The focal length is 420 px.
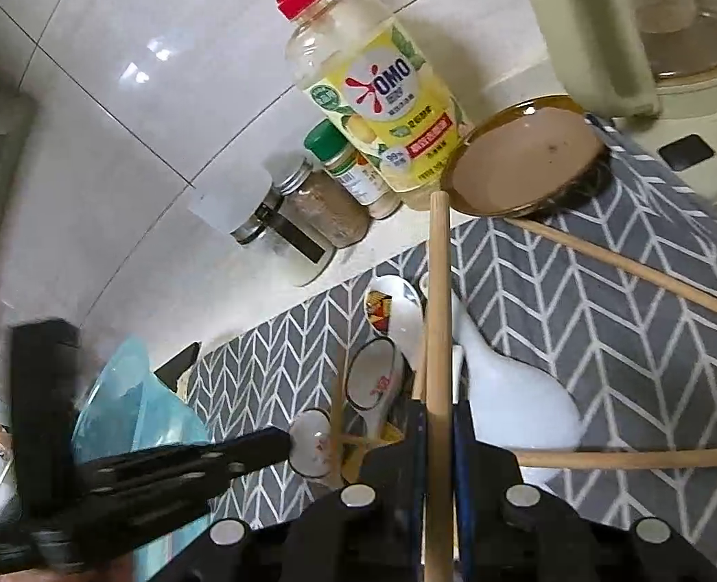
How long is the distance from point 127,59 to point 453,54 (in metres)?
0.351

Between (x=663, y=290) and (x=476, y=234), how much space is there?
0.155m

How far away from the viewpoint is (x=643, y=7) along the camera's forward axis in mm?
186

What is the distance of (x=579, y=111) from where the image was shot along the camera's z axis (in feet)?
0.910

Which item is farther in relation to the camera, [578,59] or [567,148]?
[567,148]

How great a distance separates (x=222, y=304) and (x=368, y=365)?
0.365 meters

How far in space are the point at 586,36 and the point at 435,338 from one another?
169 millimetres

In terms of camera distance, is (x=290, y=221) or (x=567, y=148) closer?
(x=567, y=148)

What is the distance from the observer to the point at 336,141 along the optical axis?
0.375m

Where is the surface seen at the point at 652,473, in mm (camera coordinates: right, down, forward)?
(132, 85, 146)

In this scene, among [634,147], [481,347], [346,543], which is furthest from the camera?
[481,347]

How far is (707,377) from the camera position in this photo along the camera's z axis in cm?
14.9

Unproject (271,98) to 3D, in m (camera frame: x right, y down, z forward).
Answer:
(-0.098, -0.200, 0.405)

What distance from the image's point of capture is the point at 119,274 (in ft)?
2.055

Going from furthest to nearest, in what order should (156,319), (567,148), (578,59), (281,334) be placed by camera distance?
(156,319) > (281,334) > (567,148) > (578,59)

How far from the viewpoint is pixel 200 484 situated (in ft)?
0.511

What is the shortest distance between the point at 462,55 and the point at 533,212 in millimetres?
184

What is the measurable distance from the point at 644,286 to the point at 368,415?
0.638ft

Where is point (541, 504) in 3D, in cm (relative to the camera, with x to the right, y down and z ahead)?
(3.3, 4.1, 6.7)

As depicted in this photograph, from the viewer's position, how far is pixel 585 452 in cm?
17.5

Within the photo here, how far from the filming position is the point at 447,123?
333 mm

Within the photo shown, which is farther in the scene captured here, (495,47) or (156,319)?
(156,319)

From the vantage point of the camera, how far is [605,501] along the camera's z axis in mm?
155
